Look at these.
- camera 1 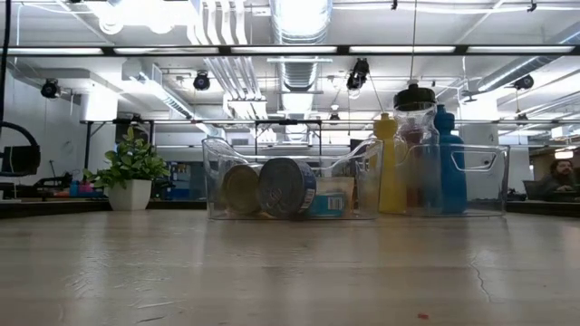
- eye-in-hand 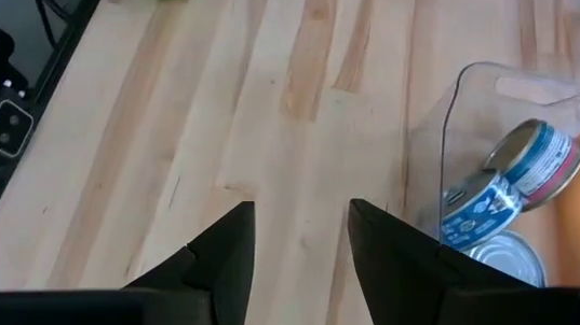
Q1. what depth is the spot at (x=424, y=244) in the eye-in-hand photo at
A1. around 7.5 cm

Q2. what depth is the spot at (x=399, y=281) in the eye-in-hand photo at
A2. around 7.5 cm

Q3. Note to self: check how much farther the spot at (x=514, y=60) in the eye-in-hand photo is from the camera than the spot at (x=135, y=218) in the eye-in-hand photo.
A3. around 12.8 cm

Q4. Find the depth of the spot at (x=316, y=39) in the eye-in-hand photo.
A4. around 41.9 cm

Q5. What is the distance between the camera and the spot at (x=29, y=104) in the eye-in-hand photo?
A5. around 33.0 cm

